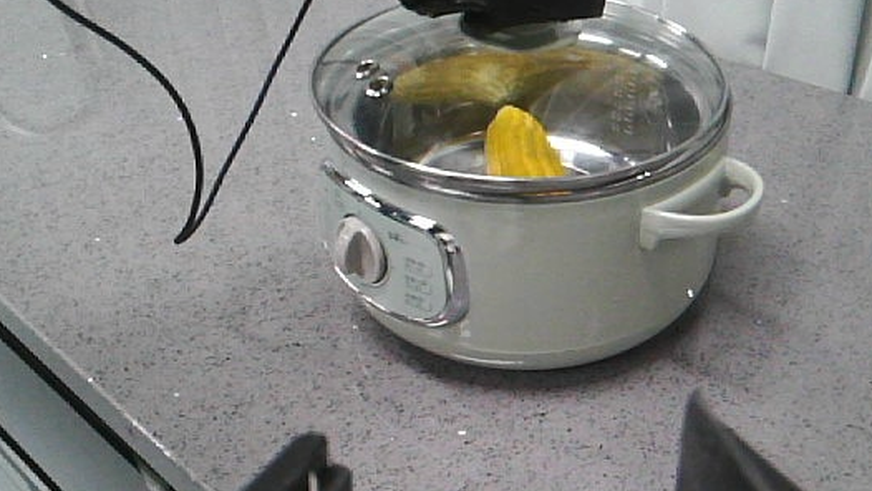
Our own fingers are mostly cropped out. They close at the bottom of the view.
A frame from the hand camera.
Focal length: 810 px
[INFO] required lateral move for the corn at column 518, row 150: right
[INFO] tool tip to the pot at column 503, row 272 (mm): 297
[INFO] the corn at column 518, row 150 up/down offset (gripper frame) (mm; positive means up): -42
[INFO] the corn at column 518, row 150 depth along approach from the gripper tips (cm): 40.3
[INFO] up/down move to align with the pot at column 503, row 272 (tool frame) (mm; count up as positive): -79
